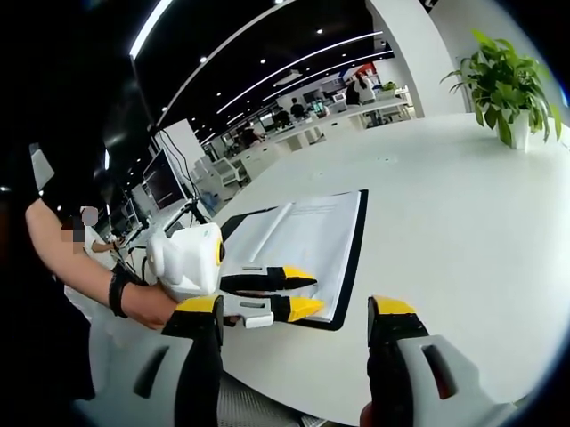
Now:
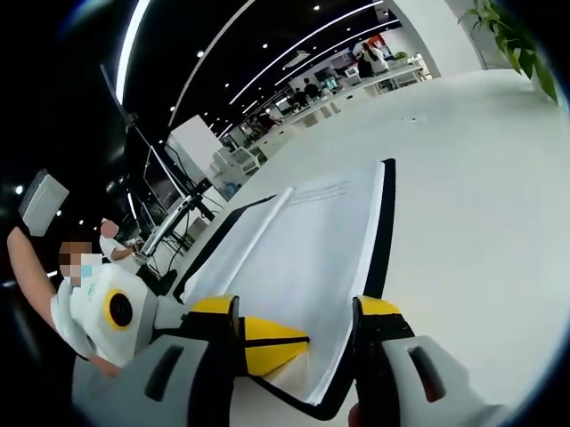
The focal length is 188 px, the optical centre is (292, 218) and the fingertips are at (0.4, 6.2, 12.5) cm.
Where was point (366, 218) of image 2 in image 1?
[346, 234]
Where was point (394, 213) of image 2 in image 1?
[363, 233]
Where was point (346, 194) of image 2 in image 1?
[335, 212]
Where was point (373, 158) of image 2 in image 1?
[353, 187]
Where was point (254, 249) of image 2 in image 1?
[265, 245]
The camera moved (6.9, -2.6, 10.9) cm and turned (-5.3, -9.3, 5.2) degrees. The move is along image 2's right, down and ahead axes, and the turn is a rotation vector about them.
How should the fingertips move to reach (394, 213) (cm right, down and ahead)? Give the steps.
Same point in image 1: (363, 233)
Lens distortion: small
Without the rotation = (363, 233) rotated by (5.3, 9.3, -5.2) degrees = (401, 208)
Parallax in x = 401 - 394 = 7 px, too small to triangulate
Depth ≈ 17.4 cm
Right of the camera ≈ 10.6 cm
Down from the camera ≈ -0.4 cm
Offset = (right, down, depth) - fingertips = (10.6, -0.4, 17.4) - (0.4, 6.2, 12.5) = (10.2, -6.6, 4.9) cm
Between the fingers? no
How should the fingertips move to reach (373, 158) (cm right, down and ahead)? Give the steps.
Same point in image 1: (353, 187)
Lens distortion: too large to triangulate
Depth ≈ 28.7 cm
Right of the camera ≈ 13.7 cm
Down from the camera ≈ -10.1 cm
Offset = (right, down, depth) - fingertips = (13.7, -10.1, 28.7) - (0.4, 6.2, 12.5) = (13.3, -16.3, 16.2) cm
Between the fingers? no
